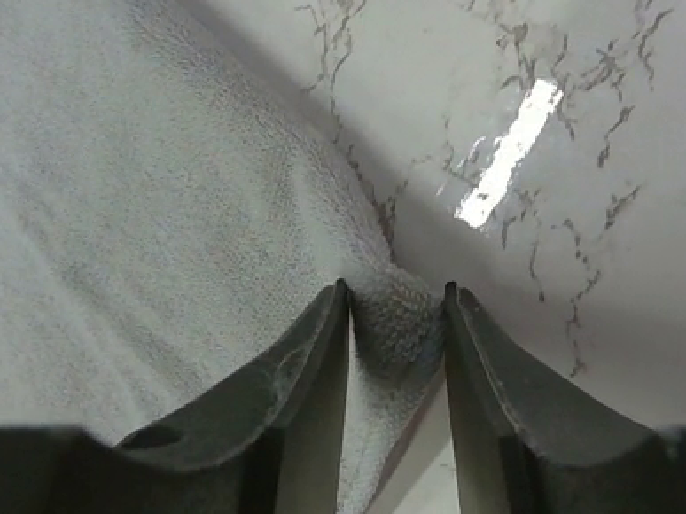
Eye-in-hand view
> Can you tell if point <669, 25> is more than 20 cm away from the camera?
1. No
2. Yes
1. No
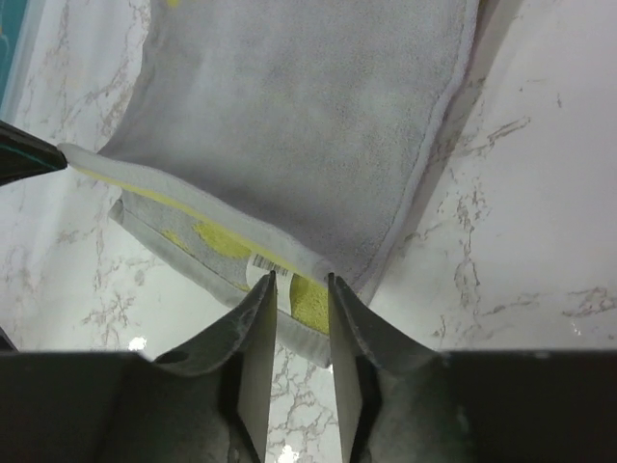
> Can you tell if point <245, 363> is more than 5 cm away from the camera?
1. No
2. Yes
2. Yes
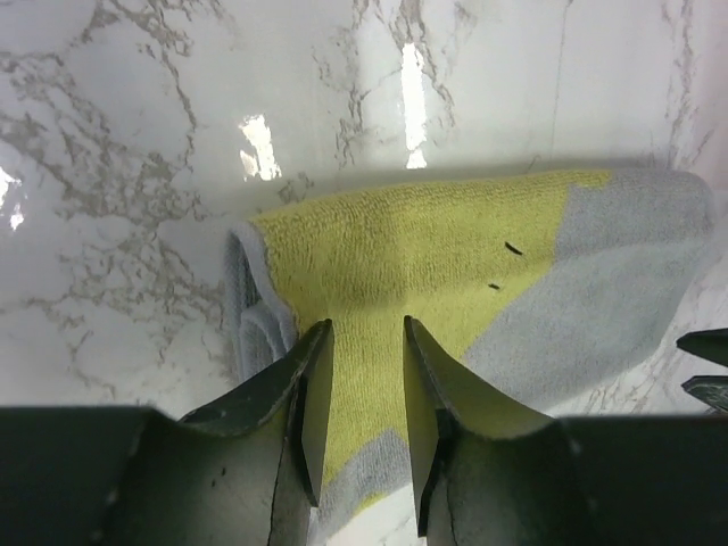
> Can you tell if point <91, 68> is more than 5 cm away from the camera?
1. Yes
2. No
1. Yes
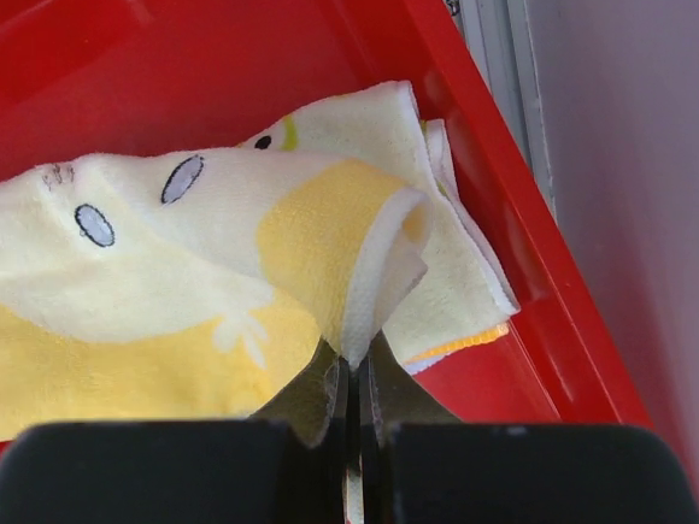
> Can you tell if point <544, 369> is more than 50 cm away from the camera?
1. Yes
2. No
2. No
